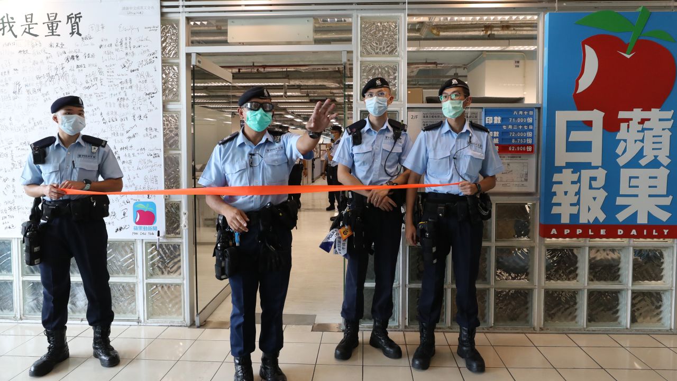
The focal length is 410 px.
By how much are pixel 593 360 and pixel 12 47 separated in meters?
4.73

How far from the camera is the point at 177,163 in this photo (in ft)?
10.6

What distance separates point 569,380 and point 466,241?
3.26 feet

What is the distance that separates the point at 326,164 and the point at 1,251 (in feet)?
20.4

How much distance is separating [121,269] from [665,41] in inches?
174

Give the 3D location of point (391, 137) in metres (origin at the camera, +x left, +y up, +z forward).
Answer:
(-0.34, 0.34, 2.70)

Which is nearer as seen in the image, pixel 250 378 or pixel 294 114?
pixel 250 378

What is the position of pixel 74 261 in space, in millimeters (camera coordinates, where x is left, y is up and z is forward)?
(2138, -577, 3355)

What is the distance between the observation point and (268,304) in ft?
7.54

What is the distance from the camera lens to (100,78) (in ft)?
10.3

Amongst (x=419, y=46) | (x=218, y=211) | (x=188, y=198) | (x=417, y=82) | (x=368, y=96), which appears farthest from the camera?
(x=417, y=82)

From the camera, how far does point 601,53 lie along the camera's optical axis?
2.96 meters

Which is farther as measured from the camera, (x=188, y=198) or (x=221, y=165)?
(x=188, y=198)

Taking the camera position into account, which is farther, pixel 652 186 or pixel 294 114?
pixel 294 114

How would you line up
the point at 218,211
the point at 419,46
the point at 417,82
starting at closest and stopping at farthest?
the point at 218,211, the point at 419,46, the point at 417,82

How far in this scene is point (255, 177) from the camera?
2.25m

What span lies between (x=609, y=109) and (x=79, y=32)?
3965 mm

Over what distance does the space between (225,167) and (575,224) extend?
8.27ft

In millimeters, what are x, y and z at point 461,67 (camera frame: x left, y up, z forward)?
(-2247, 2227, 7527)

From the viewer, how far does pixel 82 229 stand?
8.45 ft

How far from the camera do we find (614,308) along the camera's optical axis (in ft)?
10.4

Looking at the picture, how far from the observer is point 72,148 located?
2.59 m

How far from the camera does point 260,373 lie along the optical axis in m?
2.40
